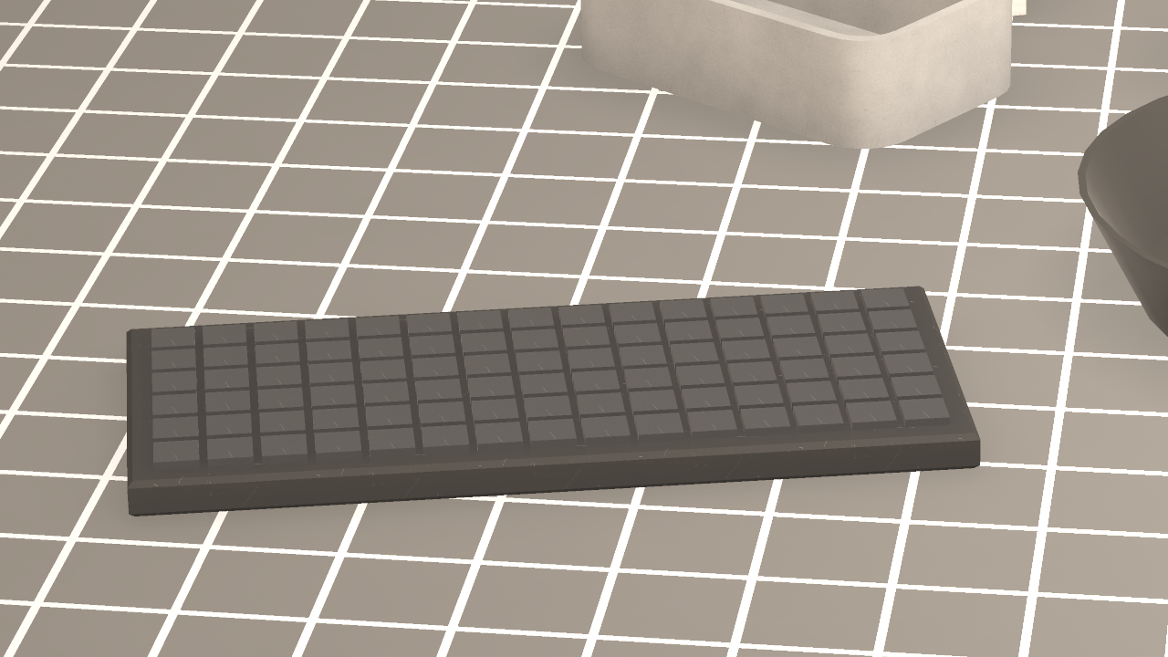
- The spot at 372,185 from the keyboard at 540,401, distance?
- 0.25 meters
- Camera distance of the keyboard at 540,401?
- 1.70 meters
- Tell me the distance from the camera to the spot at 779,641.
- 1.57 meters
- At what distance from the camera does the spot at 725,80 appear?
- 1.98 meters
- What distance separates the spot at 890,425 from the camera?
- 1.68 meters
